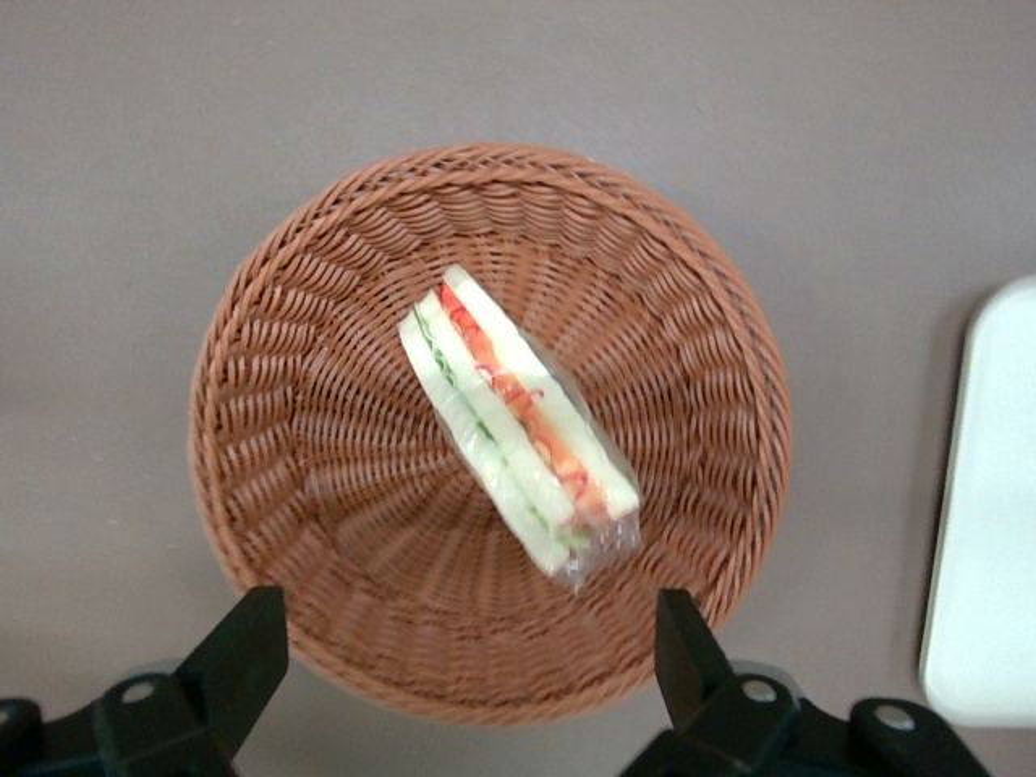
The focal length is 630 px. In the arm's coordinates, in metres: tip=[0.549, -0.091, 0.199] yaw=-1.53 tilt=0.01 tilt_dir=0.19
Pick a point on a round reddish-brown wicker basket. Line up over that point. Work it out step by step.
Round reddish-brown wicker basket: at (292, 292)
Spot straight below the gripper: (491, 494)
Gap right in the image ≈ -0.098 m
Gap up in the image ≈ 0.081 m
Image right, in the arm's axes = (cos(yaw), sin(yaw)) = (cos(-1.53), sin(-1.53)) = (0.041, -0.999)
Image up, in the arm's axes = (-sin(yaw), cos(yaw)) = (0.999, 0.041)
Move = gap right * image right + gap up * image up = -0.098 * (0.041, -0.999) + 0.081 * (0.999, 0.041) = (0.077, 0.101) m
Target = tip + move = (0.549, -0.091) + (0.077, 0.101) = (0.626, 0.010) m
Distance to move = sqrt(0.077^2 + 0.101^2) = 0.127 m
Already lined up (within 0.02 m)? 0.127 >= 0.02, so no
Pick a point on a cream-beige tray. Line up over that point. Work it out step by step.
Cream-beige tray: at (988, 534)
Spot straight below the gripper: (491, 494)
Gap right in the image ≈ 0.290 m
Gap up in the image ≈ -0.065 m
Image right, in the arm's axes = (cos(yaw), sin(yaw)) = (cos(-1.53), sin(-1.53)) = (0.041, -0.999)
Image up, in the arm's axes = (-sin(yaw), cos(yaw)) = (0.999, 0.041)
Move = gap right * image right + gap up * image up = 0.290 * (0.041, -0.999) + (-0.065) * (0.999, 0.041) = (-0.053, -0.292) m
Target = tip + move = (0.549, -0.091) + (-0.053, -0.292) = (0.496, -0.383) m
Distance to move = sqrt((-0.053)^2 + (-0.292)^2) = 0.297 m
Already lined up (within 0.02 m)? 0.297 >= 0.02, so no
